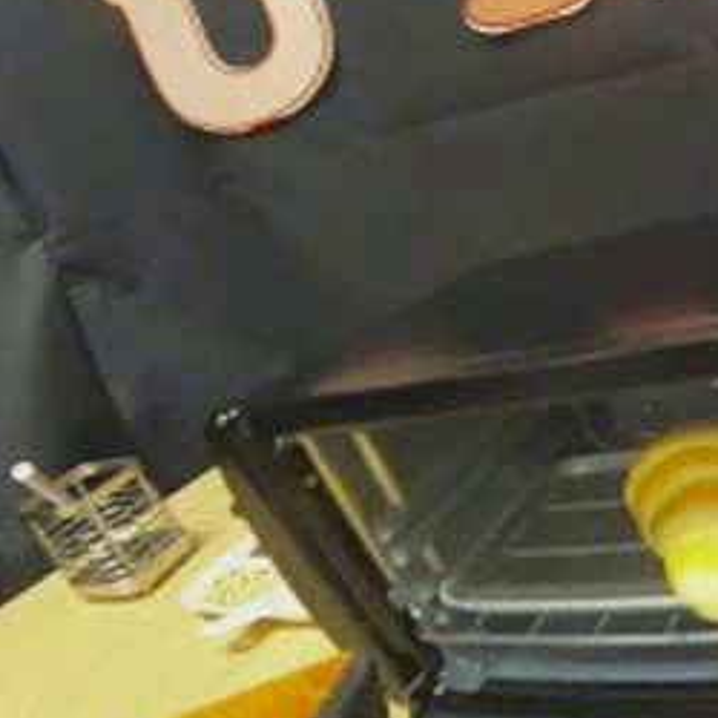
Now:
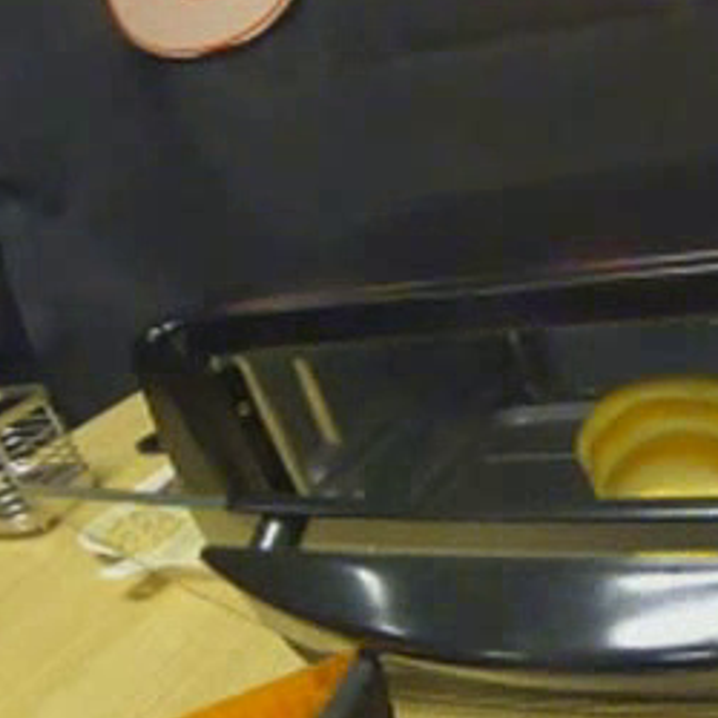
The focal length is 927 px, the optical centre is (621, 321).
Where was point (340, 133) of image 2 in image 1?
[392, 196]
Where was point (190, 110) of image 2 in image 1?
[249, 184]
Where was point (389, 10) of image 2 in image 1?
[423, 74]
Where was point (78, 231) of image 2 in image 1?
[151, 305]
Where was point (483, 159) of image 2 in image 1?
[533, 211]
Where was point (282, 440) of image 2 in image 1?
[350, 507]
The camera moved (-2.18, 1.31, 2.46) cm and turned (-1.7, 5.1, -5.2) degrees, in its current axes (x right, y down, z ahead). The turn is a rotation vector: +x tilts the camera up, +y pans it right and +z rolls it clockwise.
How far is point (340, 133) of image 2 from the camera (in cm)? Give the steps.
In image 1: (392, 196)
Lens distortion: too large to triangulate
Depth by eye ≈ 82.3 cm
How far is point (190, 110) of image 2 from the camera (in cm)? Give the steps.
In image 1: (249, 184)
Lens distortion: too large to triangulate
Depth by eye ≈ 85.3 cm
